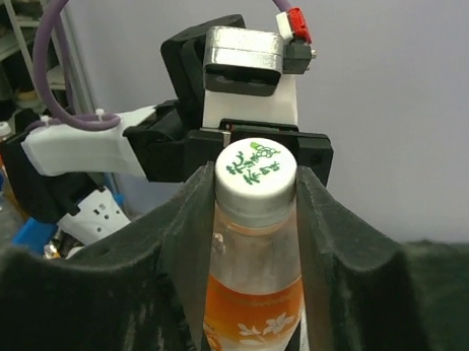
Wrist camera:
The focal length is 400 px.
Question: how far the slim bottle at (254, 297) from gripper fingers
[metres]
Answer: 0.044m

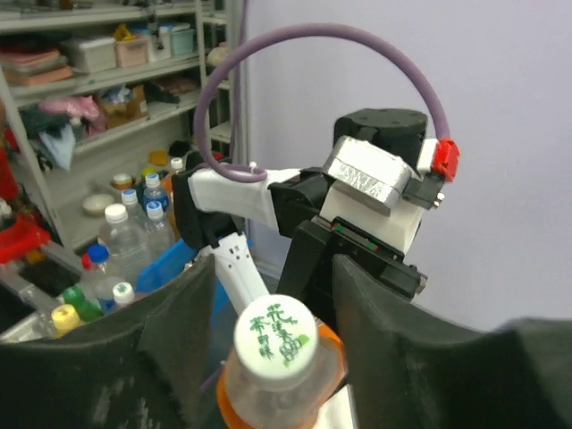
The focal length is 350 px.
Question: how far the white cap at (277, 339) from gripper fingers
[metres]
Answer: 0.045m

